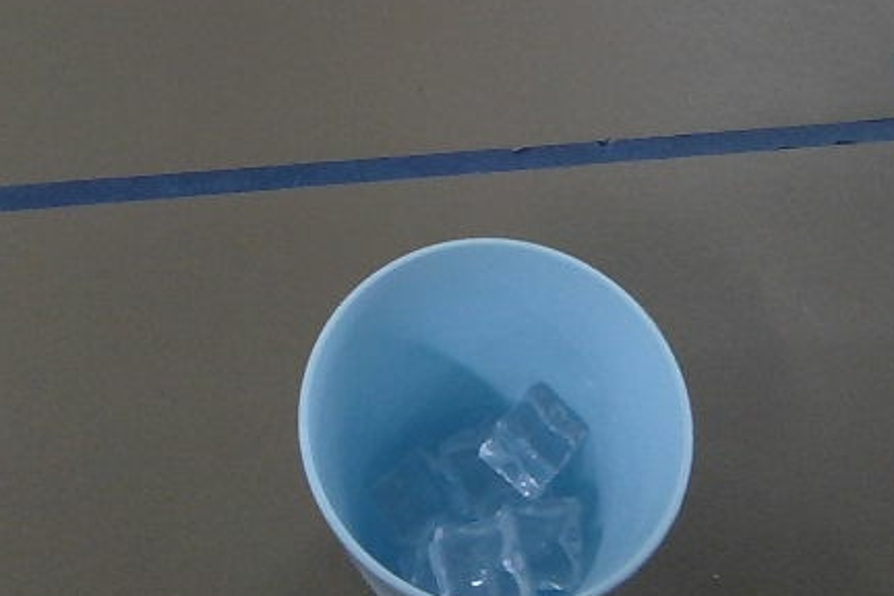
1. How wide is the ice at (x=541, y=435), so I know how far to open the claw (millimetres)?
23
